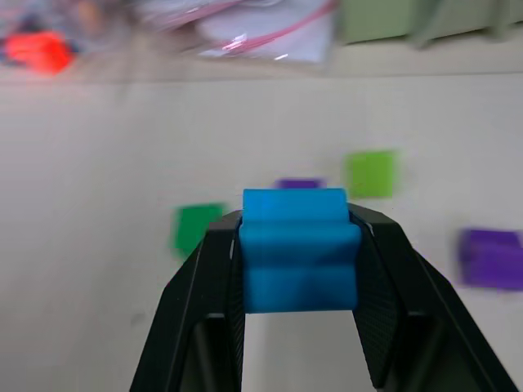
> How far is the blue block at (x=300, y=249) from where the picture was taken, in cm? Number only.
7
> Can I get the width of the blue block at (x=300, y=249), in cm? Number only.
3
